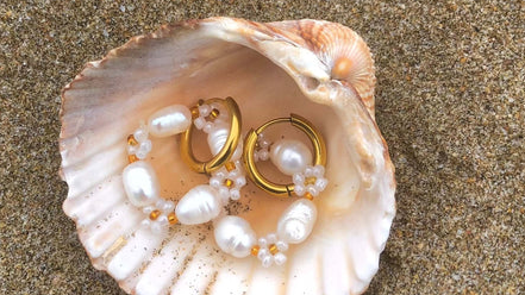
- Depth reading at the white pearl bead at pixel (141, 183) in millimetres?
- Estimated at 152 mm.
- Find the depth of the gold hoop earring at pixel (254, 142). [millimetres]
- I'd say 158 mm.
- How much jaw opening does the gold hoop earring at pixel (254, 142) require in millimetres?
- 14 mm wide.
- How far off is the scallop shell at pixel (262, 96) from whoever took this picture in millimetres?
- Close to 161 mm.
